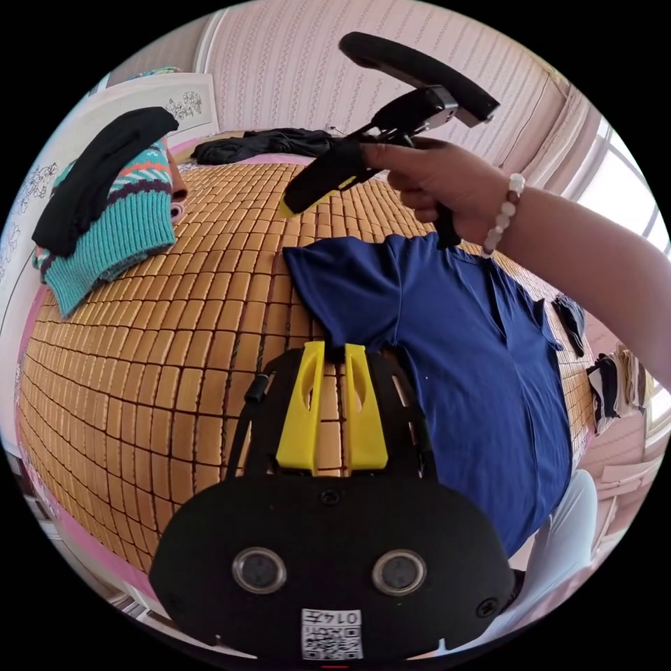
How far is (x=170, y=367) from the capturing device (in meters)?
0.139

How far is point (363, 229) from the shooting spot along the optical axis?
11.46 inches

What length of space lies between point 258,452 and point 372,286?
0.204m

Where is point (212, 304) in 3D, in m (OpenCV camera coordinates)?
(-0.130, -0.040, 0.178)

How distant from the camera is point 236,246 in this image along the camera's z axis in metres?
0.220

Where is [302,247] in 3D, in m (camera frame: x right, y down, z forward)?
(-0.044, -0.119, 0.229)

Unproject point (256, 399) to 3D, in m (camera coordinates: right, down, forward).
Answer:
(-0.035, 0.025, 0.079)

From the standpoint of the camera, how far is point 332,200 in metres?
0.321

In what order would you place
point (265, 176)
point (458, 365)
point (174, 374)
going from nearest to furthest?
point (174, 374)
point (458, 365)
point (265, 176)

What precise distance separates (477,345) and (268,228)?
13.33 inches

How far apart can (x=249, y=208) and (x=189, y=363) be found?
276mm

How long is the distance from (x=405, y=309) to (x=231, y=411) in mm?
207

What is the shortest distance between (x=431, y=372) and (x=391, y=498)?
17.0 cm

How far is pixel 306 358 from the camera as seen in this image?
104mm

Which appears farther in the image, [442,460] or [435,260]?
[435,260]

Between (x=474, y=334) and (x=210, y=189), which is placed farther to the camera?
(x=210, y=189)

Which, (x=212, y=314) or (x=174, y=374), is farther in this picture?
(x=212, y=314)

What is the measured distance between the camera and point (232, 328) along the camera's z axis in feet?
0.561

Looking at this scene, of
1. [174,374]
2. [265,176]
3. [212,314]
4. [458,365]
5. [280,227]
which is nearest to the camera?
[174,374]

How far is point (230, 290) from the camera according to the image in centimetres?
19.0

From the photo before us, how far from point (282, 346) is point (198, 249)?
0.620 feet

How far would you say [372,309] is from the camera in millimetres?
208

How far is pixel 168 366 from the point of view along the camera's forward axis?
5.50 inches
